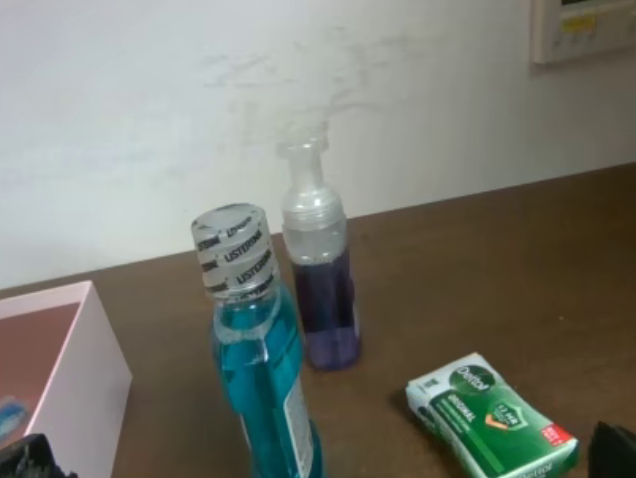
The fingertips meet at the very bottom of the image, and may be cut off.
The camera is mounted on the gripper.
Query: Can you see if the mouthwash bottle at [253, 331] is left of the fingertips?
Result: Yes
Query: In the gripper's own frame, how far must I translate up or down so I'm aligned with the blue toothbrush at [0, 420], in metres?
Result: Down 0.193m
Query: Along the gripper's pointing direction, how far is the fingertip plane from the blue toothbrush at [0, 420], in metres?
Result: Approximately 0.235m
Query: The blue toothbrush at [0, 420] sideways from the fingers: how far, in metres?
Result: Left 0.231m
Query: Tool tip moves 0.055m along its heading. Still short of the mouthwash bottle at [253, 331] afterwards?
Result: Yes
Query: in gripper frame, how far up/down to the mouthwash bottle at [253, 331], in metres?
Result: Down 0.039m
